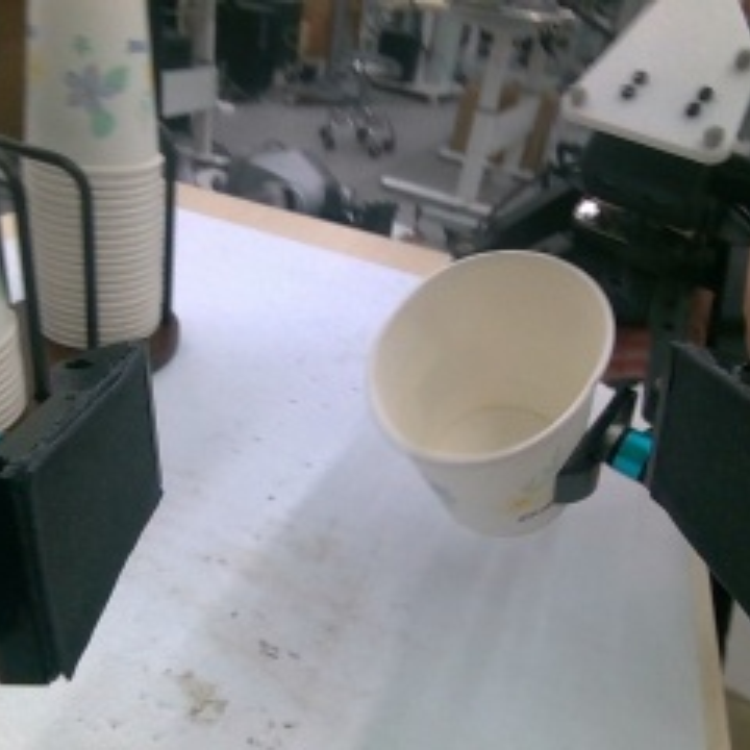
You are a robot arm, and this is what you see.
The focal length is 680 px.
How wide do my fingers need to spread to hold the cup located at (498, 335) (inches)?
Roughly 2.7 inches.
